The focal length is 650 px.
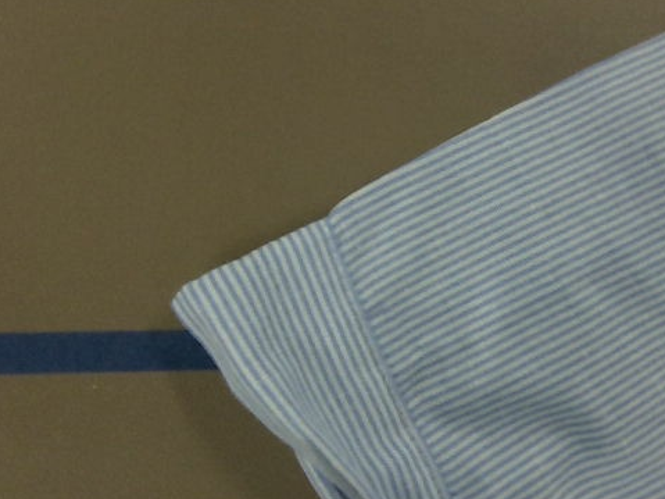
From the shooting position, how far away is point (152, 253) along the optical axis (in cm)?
16.4

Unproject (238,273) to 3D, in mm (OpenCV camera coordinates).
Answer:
(-23, 6, 159)

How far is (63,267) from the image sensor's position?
163mm

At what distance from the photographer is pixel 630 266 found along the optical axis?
0.167 metres

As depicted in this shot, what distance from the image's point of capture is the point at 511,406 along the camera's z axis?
0.160 metres

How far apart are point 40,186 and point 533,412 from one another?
0.135 meters

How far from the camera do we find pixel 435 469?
0.156m

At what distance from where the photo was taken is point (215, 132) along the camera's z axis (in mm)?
167

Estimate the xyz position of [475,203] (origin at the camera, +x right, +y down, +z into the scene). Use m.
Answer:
(0.037, -0.012, 0.167)

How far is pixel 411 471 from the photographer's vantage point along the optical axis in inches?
6.13

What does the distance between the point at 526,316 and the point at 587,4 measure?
0.289 feet

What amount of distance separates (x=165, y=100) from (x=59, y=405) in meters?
0.079

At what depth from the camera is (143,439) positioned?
162 millimetres

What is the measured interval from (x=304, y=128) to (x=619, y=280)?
0.301 ft

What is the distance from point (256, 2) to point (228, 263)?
0.068 metres

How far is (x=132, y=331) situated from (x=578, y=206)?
0.119 meters

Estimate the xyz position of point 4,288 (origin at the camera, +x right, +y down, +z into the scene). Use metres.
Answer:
(-0.079, 0.009, 0.162)

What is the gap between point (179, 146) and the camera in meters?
0.166
